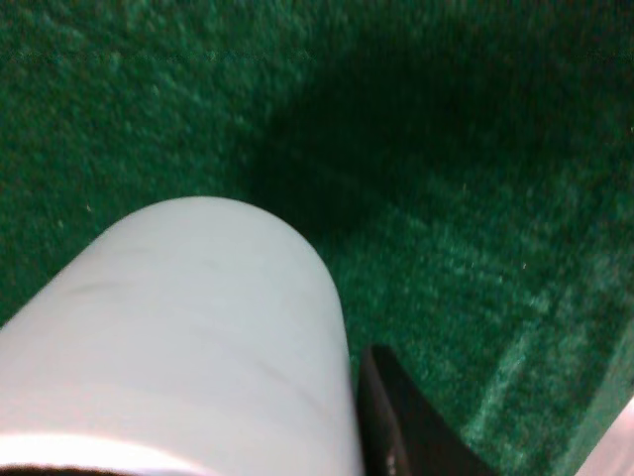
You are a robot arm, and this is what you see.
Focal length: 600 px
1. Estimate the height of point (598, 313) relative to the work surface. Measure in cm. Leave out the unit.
0.0
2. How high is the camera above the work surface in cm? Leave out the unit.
23.3
